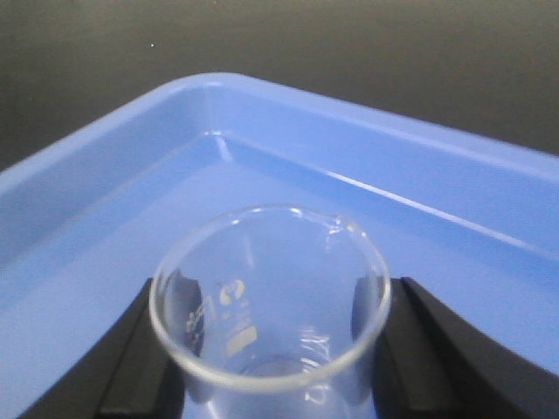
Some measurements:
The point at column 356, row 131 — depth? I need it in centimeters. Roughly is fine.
Depth: 21 cm.
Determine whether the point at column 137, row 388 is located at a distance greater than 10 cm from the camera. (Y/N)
N
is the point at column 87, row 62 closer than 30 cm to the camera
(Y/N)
N
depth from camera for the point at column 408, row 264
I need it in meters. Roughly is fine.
I'd estimate 0.19 m.
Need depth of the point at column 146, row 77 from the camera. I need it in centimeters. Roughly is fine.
37 cm.
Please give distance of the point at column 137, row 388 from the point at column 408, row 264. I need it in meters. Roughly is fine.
Estimated: 0.14 m.
